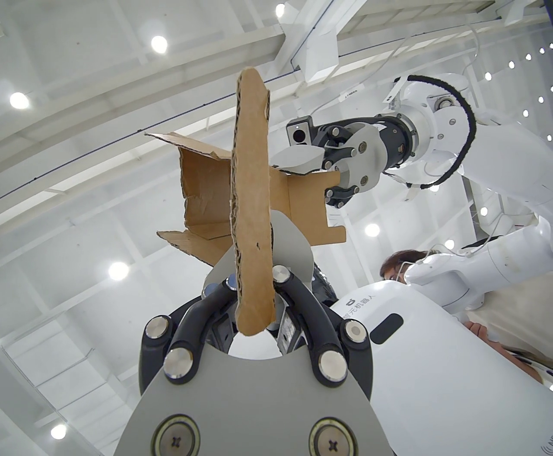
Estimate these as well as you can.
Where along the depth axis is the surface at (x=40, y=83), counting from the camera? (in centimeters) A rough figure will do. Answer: Estimated at 267 cm.
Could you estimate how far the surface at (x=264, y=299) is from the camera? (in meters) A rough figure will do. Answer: Looks like 0.10 m.
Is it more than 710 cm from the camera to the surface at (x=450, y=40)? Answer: nope
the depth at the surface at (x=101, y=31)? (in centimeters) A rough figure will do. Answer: Somewhere near 273 cm.
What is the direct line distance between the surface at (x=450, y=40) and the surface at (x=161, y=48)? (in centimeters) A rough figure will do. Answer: Around 554 cm.
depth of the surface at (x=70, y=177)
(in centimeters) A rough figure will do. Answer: Its depth is about 284 cm.
